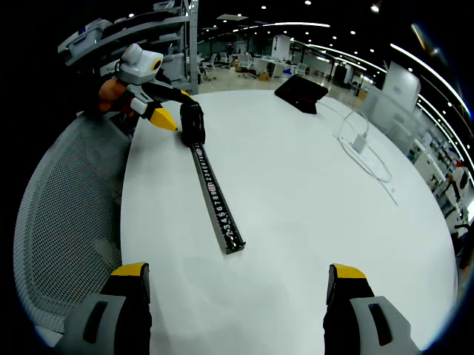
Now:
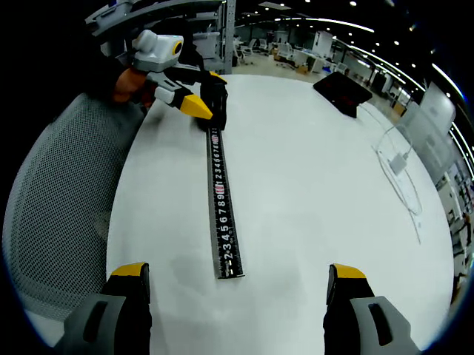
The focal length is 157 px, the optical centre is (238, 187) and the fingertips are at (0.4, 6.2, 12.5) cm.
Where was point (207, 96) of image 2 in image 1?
[187, 116]
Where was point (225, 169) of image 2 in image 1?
[213, 175]
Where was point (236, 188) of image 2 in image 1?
[226, 192]
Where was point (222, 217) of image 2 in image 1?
[220, 212]
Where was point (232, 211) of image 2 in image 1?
[227, 208]
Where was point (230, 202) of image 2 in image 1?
[224, 201]
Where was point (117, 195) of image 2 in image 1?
[121, 218]
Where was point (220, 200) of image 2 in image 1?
[215, 200]
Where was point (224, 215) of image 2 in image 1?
[221, 211]
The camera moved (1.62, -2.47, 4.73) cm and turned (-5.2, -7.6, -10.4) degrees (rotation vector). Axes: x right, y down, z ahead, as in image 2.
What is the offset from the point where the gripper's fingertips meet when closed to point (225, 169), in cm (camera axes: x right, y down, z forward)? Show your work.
Match in image 1: (213, 175)
Lens distortion: small
Corrected for the turn = (213, 175) rotated by (5.2, 7.6, 10.4) degrees = (238, 158)
Parallax in x = 238 - 225 = 13 px
Pixels from centre = 238 - 238 = 0 px
Depth = (focal length × move right - pixels from centre × move ahead) / parallax = (157 × 1.62 - 0 × 4.73) / 13 = (254.34 - 0) / 13 = 254.34 / 13 = 19.6 cm
Right of the camera = (x - centre x) × depth / focal length = (225 - 238) × 19.6 / 157 = -1.6 cm
Down from the camera = (y - centre y) × depth / focal length = (169 - 187) × 19.6 / 157 = -2.2 cm
From the fingertips = (right, down, depth) - fingertips = (-1.6, -2.2, 19.6) - (0.4, 6.2, 12.5) = (-2.0, -8.4, 7.1) cm
Between the fingers? no
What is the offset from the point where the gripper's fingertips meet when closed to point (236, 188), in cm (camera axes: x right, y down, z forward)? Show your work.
Match in image 1: (226, 192)
Lens distortion: small
Corrected for the turn = (226, 192) rotated by (5.2, 7.6, 10.4) degrees = (247, 177)
Parallax in x = 247 - 236 = 11 px
Pixels from centre = 247 - 238 = 9 px
Depth = (focal length × move right - pixels from centre × move ahead) / parallax = (157 × 1.62 - 9 × 4.73) / 11 = (254.34 - 42.57) / 11 = 211.77 / 11 = 19.3 cm
Right of the camera = (x - centre x) × depth / focal length = (236 - 238) × 19.3 / 157 = -0.2 cm
Down from the camera = (y - centre y) × depth / focal length = (188 - 187) × 19.3 / 157 = 0.1 cm
From the fingertips = (right, down, depth) - fingertips = (-0.2, 0.1, 19.3) - (0.4, 6.2, 12.5) = (-0.6, -6.1, 6.8) cm
Between the fingers? no
